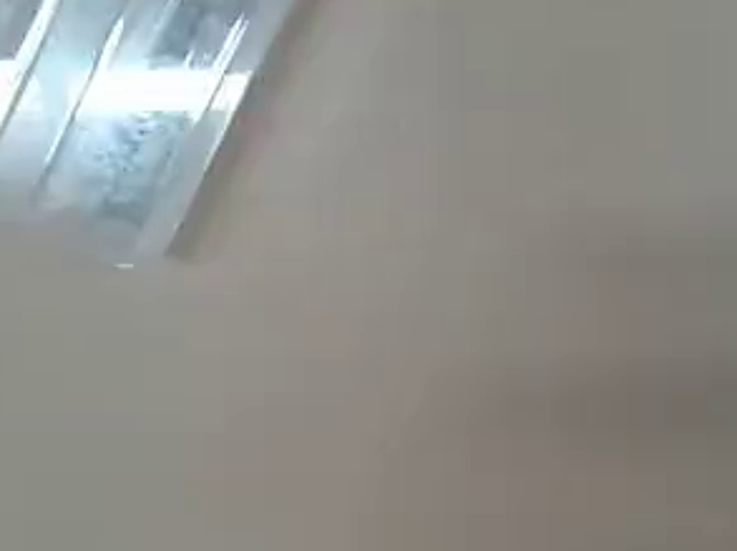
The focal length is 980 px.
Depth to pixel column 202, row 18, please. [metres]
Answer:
~0.608 m
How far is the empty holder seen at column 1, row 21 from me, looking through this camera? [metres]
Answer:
~0.549 m
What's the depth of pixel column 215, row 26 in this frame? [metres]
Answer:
~0.609 m
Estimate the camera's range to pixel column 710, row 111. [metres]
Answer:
~0.600 m
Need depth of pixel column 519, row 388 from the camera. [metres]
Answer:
~0.628 m
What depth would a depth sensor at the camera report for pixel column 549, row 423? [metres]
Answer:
~0.629 m
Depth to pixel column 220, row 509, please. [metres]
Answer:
~0.651 m
